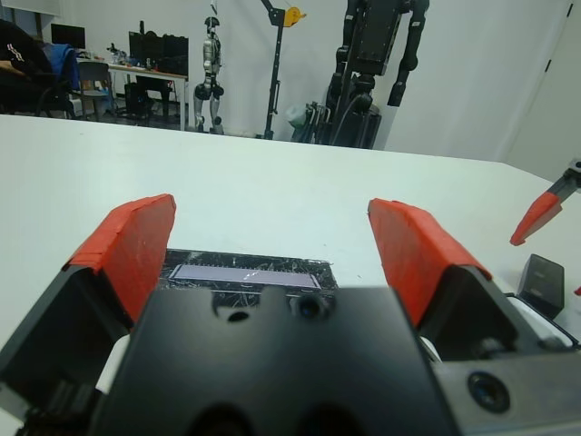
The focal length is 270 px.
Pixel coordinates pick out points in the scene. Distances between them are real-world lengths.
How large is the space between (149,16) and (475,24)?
2.745m

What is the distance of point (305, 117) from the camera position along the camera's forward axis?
234.2 cm

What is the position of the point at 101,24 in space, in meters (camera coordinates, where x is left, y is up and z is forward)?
(1.666, 1.967, 2.575)

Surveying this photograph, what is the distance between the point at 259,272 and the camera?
17.0 centimetres

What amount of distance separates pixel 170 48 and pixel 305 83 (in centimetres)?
126.6

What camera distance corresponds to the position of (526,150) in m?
2.184

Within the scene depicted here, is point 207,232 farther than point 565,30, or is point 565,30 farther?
point 565,30

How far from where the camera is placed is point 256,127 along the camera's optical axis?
2701 mm

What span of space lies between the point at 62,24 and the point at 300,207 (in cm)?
361.2

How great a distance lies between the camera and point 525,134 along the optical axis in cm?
220.1

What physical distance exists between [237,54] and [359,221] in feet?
8.718

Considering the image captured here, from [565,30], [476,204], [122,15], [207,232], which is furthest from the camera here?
[122,15]

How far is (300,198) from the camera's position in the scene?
13.22 inches

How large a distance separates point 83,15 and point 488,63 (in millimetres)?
3609

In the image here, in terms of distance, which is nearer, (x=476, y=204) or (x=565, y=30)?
(x=476, y=204)

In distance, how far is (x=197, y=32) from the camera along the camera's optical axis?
8.165 feet

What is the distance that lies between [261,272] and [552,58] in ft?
10.187

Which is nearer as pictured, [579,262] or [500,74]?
[579,262]

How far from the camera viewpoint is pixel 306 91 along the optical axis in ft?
8.296

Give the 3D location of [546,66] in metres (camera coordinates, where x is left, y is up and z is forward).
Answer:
(-2.139, 1.277, 2.039)

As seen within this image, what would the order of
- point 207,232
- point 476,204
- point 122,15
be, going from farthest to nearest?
1. point 122,15
2. point 476,204
3. point 207,232

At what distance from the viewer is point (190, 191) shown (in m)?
0.314

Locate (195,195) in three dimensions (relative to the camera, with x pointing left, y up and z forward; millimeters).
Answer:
(88, 38, 305)
